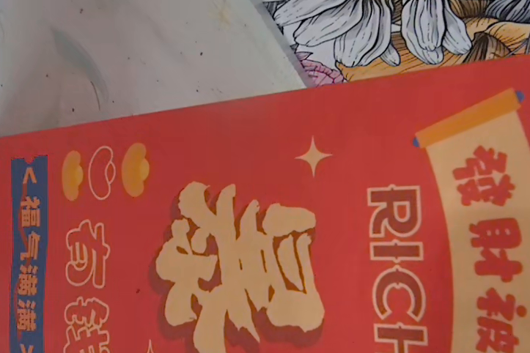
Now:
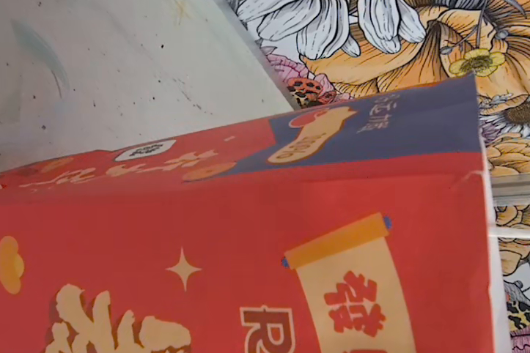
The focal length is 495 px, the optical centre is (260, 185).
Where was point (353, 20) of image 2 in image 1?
[396, 28]
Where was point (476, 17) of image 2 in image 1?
[528, 31]
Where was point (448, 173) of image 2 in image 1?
moved
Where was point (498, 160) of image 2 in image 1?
out of view
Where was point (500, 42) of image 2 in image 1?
out of view
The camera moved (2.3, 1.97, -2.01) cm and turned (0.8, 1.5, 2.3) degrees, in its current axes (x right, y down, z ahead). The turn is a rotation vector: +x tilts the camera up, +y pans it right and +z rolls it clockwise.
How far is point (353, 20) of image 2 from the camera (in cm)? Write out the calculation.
In image 1: (396, 28)
Lens distortion: small, but non-square pixels can throw off triangulation
Estimated depth ≈ 60.4 cm
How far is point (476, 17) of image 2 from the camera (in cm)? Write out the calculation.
In image 1: (528, 31)
Lens distortion: small, but non-square pixels can throw off triangulation
Estimated depth ≈ 57.7 cm
